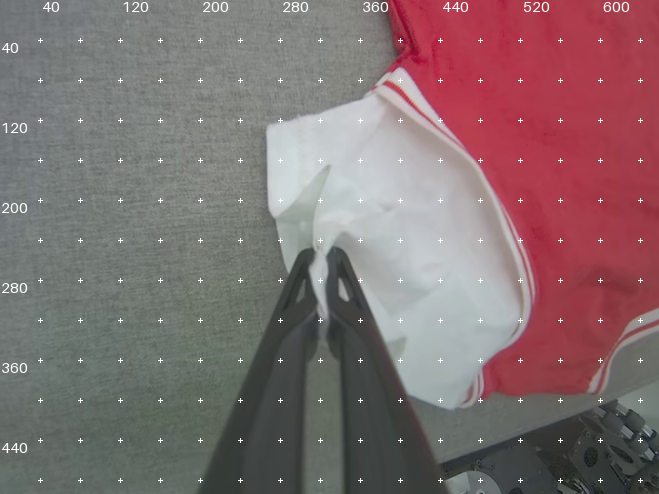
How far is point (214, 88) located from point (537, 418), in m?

roughly 0.230 metres

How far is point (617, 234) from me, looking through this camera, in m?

roughly 0.193 metres

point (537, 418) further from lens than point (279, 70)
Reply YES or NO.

YES

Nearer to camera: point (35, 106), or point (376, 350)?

point (376, 350)

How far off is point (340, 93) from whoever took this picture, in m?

roughly 0.142 metres

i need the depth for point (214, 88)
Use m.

roughly 0.125 metres

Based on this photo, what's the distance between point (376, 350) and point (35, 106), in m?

roughly 0.136 metres

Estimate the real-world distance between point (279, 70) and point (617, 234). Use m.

roughly 0.203 metres

